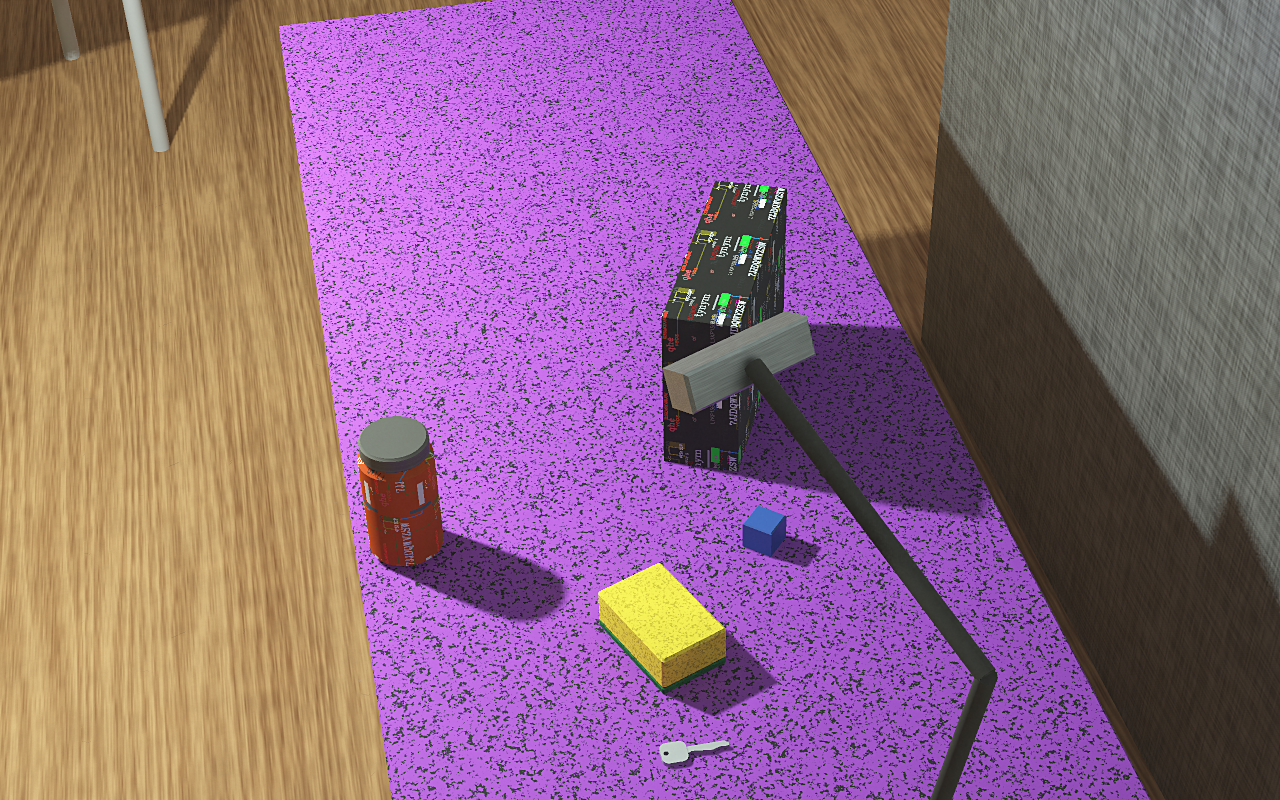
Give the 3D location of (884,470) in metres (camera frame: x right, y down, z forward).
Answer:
(0.208, 0.060, 1.699)

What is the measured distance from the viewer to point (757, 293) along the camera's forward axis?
5.483 feet

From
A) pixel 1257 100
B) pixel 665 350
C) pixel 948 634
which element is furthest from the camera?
pixel 1257 100

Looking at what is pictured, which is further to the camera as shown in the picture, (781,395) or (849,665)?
(849,665)

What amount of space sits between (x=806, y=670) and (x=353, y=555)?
1.125 m

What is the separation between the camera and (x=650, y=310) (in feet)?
6.180

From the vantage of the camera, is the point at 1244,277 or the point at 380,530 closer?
the point at 380,530

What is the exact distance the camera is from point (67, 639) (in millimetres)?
2430

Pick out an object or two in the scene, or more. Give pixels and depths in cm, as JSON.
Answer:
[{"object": "jar", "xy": [400, 491], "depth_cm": 156.2}, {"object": "key", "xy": [682, 752], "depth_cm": 145.7}]

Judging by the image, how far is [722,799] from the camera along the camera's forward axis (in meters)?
1.427

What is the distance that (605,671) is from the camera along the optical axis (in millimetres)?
1526

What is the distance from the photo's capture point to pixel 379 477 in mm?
1556

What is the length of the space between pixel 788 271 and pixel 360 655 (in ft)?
2.620

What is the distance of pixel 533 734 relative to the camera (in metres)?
1.478

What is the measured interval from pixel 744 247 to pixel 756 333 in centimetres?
54.3

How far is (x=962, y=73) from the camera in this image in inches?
98.73

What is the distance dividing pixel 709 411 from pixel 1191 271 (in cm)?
56.3

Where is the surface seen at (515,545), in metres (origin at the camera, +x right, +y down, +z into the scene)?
(-0.102, 0.119, 1.637)
